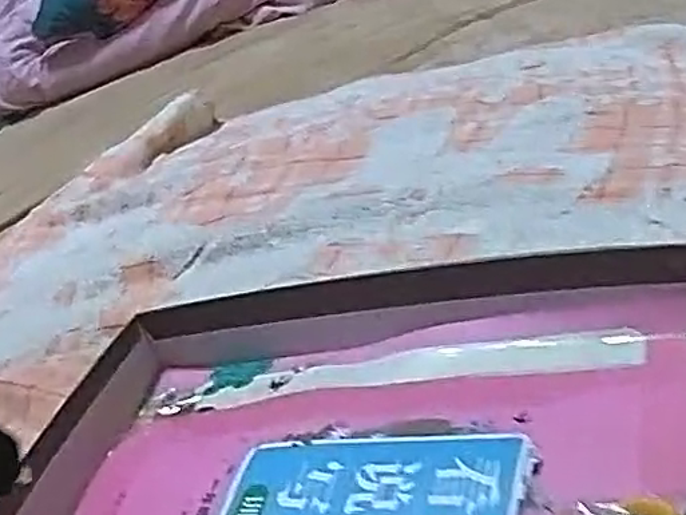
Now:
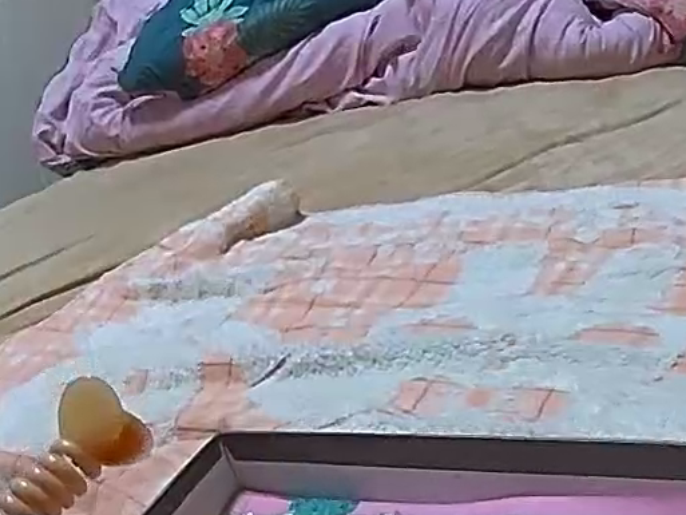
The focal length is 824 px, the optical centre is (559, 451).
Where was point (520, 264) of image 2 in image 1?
[430, 129]
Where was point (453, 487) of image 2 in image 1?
[362, 328]
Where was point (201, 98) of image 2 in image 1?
[117, 34]
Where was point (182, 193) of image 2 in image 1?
[103, 125]
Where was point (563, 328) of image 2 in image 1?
[471, 179]
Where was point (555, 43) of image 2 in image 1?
out of view
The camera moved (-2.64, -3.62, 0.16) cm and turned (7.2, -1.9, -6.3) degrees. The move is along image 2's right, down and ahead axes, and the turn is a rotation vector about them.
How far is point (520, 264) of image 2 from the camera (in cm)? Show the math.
In image 1: (430, 129)
Lens distortion: too large to triangulate
Estimated depth ≈ 63.7 cm
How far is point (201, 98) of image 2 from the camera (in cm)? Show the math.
In image 1: (117, 34)
Lens distortion: too large to triangulate
Estimated depth ≈ 140.4 cm
